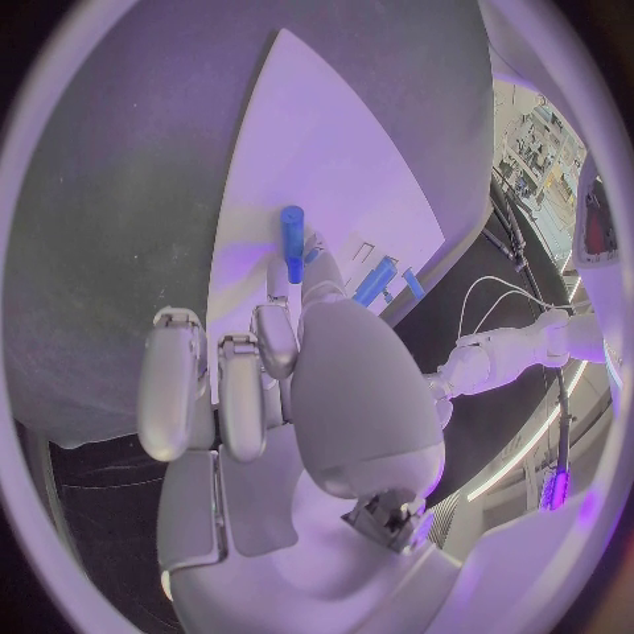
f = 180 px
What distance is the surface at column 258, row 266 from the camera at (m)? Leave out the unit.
0.124
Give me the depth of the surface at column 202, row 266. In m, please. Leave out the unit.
0.104
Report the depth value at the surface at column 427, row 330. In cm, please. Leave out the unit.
75.8
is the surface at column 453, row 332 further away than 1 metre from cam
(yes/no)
No.
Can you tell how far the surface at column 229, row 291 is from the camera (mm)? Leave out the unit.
126
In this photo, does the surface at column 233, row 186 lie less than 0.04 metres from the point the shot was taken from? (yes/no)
No.
